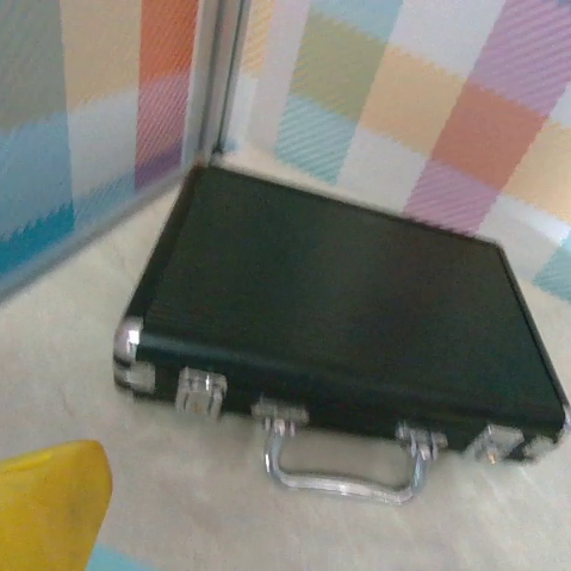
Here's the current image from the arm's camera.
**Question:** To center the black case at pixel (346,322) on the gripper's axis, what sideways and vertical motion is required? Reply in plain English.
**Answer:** The sideways and vertical offset from the gripper's axis to the black case at pixel (346,322) is 5 millimetres to the right and 83 millimetres down.

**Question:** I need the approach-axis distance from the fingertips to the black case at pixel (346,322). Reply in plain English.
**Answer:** Projected onto the approach axis, the distance from the fingertips to the black case at pixel (346,322) comes to 199 millimetres.

